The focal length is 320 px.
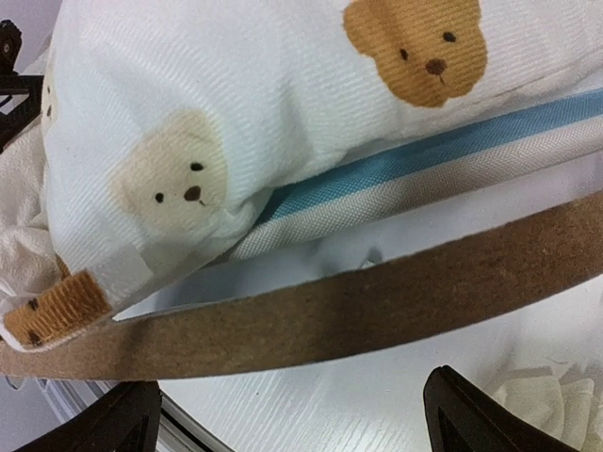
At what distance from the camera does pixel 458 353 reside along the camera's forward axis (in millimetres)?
160

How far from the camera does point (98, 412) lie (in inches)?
2.49

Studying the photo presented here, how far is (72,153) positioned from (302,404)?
181 mm

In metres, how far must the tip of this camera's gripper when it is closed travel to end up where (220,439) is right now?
0.145

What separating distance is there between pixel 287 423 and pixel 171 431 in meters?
0.095

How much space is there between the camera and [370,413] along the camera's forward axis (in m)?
0.166

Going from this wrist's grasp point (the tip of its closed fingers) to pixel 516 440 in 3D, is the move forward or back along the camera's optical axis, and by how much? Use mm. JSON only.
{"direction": "back", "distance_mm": 44}

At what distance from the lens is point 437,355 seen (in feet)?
0.538

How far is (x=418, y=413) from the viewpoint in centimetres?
15.6

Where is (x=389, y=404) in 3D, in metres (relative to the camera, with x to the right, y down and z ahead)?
(0.055, 0.104, 0.164)

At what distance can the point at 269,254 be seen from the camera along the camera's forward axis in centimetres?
21.9

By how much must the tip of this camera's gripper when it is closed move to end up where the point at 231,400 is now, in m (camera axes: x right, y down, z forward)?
(-0.042, 0.066, 0.102)

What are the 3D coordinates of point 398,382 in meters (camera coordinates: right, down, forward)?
(0.060, 0.091, 0.167)

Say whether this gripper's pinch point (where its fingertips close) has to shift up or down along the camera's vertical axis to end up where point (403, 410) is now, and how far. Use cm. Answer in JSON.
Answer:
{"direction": "down", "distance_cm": 5.4}

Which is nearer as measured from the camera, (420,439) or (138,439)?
(138,439)

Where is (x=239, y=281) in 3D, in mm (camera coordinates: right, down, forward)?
(-38, 37, 218)

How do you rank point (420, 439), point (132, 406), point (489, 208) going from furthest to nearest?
point (489, 208) > point (420, 439) > point (132, 406)

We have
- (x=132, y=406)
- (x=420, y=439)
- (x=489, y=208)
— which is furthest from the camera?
(x=489, y=208)

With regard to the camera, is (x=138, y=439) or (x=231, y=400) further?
(x=231, y=400)

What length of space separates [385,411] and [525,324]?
0.097m

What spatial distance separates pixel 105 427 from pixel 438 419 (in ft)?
0.327

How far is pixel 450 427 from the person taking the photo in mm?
79

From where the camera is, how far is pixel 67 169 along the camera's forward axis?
94mm

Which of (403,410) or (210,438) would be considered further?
(210,438)

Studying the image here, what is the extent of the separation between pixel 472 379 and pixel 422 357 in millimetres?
34

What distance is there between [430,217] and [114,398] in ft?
0.611

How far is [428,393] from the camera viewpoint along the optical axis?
0.318 feet
